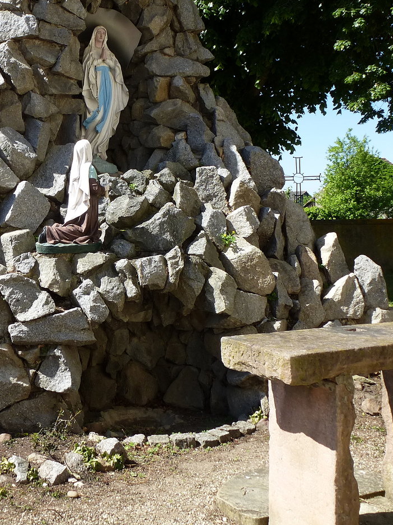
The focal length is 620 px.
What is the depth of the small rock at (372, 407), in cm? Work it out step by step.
Opposite edges: (360, 405), (381, 405)
True size ≈ 26.4 cm
Size in the image = 381 − 360 = 21 px
Distance = focal length × true size / size in the image = 620 × 26.4 / 21 = 779.4 cm
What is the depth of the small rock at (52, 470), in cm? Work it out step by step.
Opposite edges: (41, 463), (66, 481)
True size ≈ 27.2 cm
Size in the image = √((66 − 41)² + (481 − 463)²) = 31 px
Distance = focal length × true size / size in the image = 620 × 27.2 / 31 = 544.0 cm
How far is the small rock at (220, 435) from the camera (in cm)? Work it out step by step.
Opposite edges: (207, 431), (231, 439)
True size ≈ 28.7 cm
Size in the image = √((231 − 207)² + (439 − 431)²) = 25 px
Distance = focal length × true size / size in the image = 620 × 28.7 / 25 = 711.8 cm
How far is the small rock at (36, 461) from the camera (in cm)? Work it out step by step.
Opposite edges: (31, 467), (43, 455)
True size ≈ 16.4 cm
Size in the image = √((43 − 31)² + (467 − 455)²) = 17 px
Distance = focal length × true size / size in the image = 620 × 16.4 / 17 = 598.1 cm
